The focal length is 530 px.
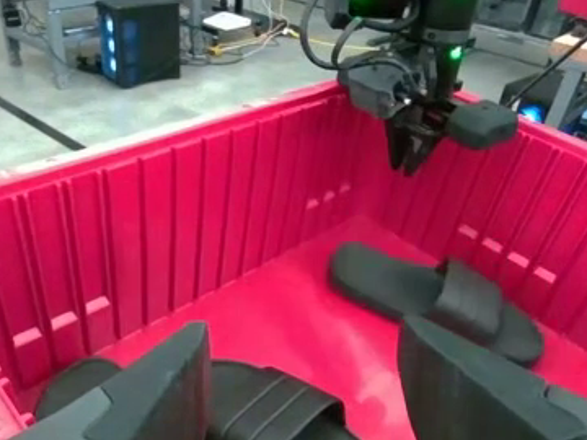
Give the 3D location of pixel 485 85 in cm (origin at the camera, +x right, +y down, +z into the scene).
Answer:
(140.2, -98.4, 403.0)

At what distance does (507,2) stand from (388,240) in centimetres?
537.3

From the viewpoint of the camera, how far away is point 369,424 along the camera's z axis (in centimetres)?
47.7

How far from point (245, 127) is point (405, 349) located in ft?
1.34

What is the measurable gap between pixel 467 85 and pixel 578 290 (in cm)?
370.5

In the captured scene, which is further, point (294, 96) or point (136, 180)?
point (294, 96)

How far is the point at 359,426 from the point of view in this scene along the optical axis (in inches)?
18.64

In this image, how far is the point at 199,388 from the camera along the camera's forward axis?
3.54 inches

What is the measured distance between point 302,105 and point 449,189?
0.22 meters

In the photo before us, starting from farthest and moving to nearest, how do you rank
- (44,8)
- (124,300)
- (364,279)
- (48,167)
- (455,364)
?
(44,8)
(364,279)
(124,300)
(48,167)
(455,364)

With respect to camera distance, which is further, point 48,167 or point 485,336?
point 485,336

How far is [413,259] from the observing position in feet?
2.25

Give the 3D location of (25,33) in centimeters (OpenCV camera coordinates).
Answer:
(-178.3, -123.9, 345.8)

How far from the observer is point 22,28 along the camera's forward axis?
137.97 inches

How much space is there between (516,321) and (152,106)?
3.00 meters

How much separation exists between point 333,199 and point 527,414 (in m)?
0.61

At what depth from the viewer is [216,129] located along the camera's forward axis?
0.47 meters

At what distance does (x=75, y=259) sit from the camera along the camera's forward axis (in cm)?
40.8

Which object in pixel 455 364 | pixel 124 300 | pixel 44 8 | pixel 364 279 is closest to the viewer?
pixel 455 364

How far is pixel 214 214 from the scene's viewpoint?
0.51m

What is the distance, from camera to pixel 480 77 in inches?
165.96

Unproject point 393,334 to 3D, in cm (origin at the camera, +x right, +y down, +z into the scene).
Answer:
(10.7, 12.5, 57.1)
